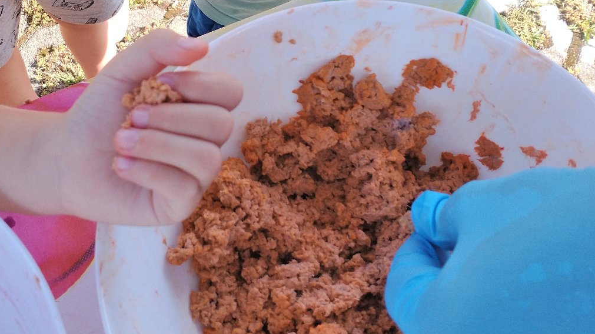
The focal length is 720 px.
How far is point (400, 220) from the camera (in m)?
0.410
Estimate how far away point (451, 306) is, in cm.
32.0
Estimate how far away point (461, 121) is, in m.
0.443
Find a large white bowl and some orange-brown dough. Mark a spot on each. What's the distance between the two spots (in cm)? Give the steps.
Large white bowl: pixel (269, 88), depth ≈ 44.1 cm
Orange-brown dough: pixel (319, 251), depth ≈ 40.2 cm
Offset across the image ≈ 9.3 cm
Depth offset = 44.1 − 40.2 = 3.9 cm
Total distance = √(offset across the image² + depth offset²) = √(9.3² + 3.9²) = 10.1 cm
